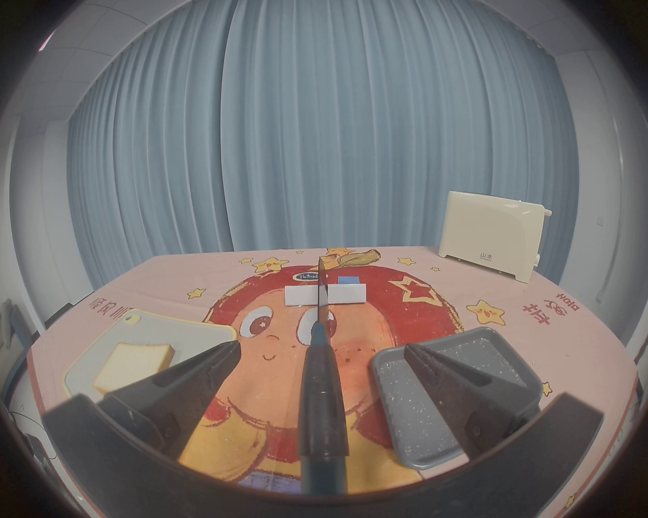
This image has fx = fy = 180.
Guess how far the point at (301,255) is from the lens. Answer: 17.2 in
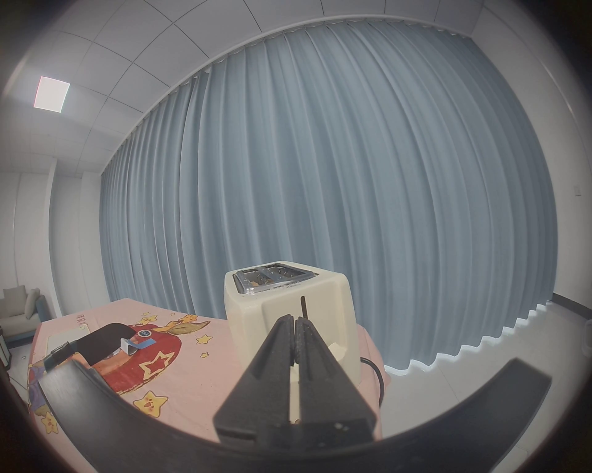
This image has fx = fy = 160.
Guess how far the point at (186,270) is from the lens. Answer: 39.9 in
